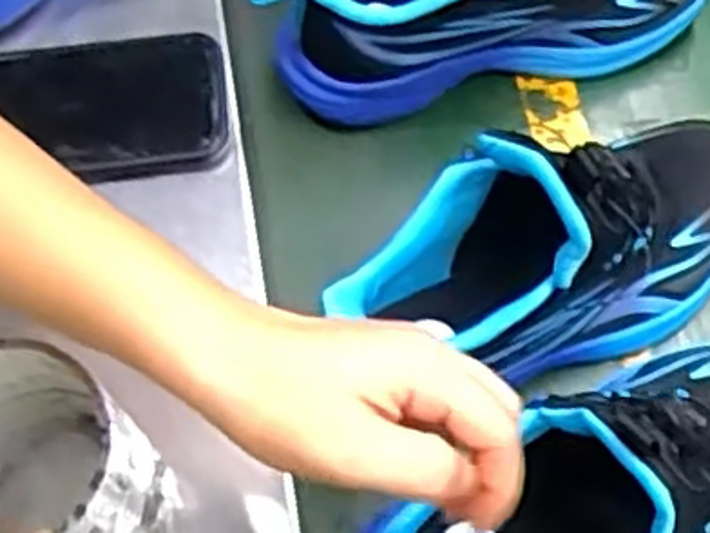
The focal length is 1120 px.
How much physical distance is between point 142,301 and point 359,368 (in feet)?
0.236

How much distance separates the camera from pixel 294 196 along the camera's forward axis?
606 millimetres

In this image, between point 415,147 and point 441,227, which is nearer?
point 441,227

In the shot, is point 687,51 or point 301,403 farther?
point 687,51

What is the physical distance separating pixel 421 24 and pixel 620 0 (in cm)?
11.9

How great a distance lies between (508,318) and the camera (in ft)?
1.557

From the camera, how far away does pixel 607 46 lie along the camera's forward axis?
23.82 inches

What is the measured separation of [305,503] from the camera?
54.7cm

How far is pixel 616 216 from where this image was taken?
1.495ft

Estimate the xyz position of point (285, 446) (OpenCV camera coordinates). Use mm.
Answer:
(-21, 55, 348)

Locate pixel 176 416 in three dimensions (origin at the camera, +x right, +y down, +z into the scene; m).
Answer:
(-0.085, 0.071, 0.554)

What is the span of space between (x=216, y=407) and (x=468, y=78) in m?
0.316

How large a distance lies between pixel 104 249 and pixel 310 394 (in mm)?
82

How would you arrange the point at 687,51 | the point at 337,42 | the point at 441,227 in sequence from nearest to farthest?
1. the point at 441,227
2. the point at 337,42
3. the point at 687,51

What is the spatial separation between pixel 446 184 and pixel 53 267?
7.48 inches

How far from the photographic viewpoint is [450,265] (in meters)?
0.551

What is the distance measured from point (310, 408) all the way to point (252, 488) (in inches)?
8.17

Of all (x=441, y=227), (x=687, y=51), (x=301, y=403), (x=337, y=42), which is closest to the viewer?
(x=301, y=403)

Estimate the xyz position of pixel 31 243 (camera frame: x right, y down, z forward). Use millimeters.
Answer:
(-101, -8, 364)

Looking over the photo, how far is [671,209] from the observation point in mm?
527

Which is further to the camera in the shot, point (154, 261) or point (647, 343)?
point (647, 343)

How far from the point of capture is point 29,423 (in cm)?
51.8

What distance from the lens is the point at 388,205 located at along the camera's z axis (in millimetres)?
604
